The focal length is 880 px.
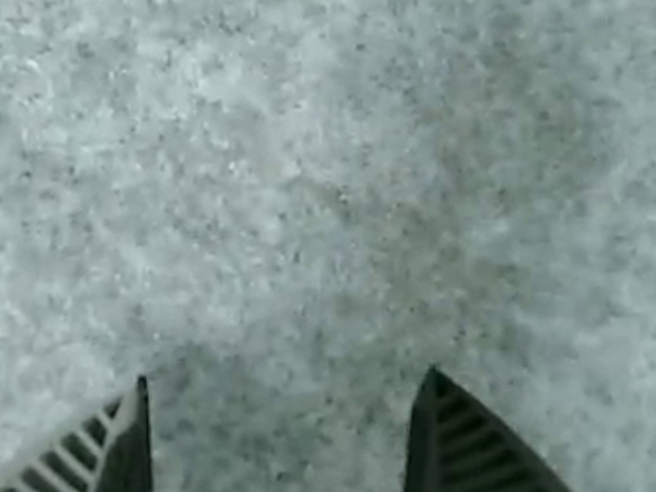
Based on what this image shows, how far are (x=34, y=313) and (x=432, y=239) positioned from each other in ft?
0.226

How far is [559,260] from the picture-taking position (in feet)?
0.539

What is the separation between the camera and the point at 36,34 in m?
0.137

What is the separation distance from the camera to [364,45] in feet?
0.504

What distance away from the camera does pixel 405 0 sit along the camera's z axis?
0.156 m

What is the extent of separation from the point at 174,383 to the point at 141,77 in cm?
5.0

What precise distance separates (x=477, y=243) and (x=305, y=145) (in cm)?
3.6

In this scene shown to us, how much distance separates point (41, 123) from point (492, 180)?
3.09 inches

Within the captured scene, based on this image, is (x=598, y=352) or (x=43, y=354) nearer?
(x=43, y=354)

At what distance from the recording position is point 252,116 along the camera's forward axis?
147 mm

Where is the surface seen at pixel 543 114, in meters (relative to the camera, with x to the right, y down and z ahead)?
(0.038, -0.024, 0.164)

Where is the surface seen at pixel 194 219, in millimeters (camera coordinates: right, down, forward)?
(-22, -4, 144)

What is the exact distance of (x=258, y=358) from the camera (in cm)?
14.6

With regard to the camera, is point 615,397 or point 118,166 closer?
point 118,166

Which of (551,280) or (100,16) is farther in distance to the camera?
(551,280)

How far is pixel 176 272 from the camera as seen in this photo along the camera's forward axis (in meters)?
0.142

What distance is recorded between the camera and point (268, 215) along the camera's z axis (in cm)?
14.7

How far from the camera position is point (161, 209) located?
142 mm

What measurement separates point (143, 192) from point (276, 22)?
0.037m

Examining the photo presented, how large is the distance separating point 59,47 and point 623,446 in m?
0.122

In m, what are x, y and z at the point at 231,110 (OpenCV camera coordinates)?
(-0.016, -0.023, 0.146)
